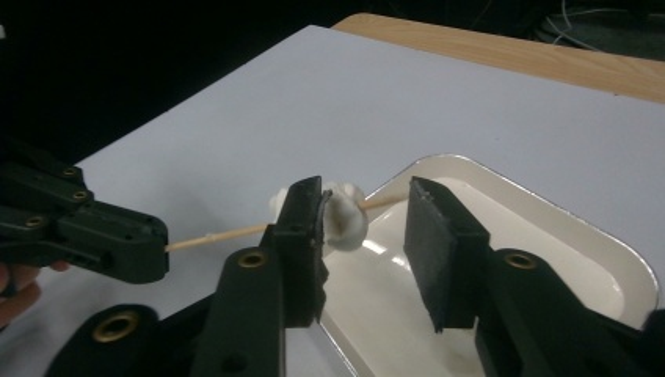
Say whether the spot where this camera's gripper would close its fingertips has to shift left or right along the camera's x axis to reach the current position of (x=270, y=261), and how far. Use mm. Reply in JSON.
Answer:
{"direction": "left", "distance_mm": 22}

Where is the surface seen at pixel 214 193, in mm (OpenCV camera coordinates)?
(-105, 4, 307)

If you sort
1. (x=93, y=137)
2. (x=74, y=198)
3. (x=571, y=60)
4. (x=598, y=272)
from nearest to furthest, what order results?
(x=74, y=198) → (x=598, y=272) → (x=571, y=60) → (x=93, y=137)

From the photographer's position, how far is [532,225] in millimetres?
213

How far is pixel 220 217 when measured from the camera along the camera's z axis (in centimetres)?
28.5

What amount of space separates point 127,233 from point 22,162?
0.076 metres

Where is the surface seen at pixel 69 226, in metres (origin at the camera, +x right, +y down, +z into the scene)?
(-0.100, 0.014, 0.129)

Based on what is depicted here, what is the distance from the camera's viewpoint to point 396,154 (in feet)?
0.943

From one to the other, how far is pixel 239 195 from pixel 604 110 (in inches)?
12.03

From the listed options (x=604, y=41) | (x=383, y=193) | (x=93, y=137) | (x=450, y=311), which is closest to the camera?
(x=450, y=311)

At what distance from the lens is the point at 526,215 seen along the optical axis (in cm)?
21.6

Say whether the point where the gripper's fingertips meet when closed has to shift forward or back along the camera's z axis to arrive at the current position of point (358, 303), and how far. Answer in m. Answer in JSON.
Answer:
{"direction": "forward", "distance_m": 0.094}

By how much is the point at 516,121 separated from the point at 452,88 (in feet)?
0.243

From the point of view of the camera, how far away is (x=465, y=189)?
9.58 inches

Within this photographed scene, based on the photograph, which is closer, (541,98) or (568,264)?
(568,264)

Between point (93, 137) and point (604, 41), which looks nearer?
point (93, 137)

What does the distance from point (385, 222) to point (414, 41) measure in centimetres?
30.5

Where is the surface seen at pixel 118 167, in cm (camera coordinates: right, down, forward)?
(-23.4, -2.4, 37.2)

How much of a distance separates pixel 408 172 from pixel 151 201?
238mm

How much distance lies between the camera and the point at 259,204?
284 millimetres

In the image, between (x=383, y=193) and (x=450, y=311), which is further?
(x=383, y=193)

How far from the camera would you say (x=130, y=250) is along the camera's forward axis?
129mm

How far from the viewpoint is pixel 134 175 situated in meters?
0.356

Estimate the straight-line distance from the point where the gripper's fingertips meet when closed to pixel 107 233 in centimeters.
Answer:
9.7

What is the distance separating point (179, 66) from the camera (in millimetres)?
861

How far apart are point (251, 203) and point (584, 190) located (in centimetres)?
24.4

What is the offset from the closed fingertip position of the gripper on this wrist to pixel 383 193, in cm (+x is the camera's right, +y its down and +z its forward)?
(2.8, -0.5, 12.7)
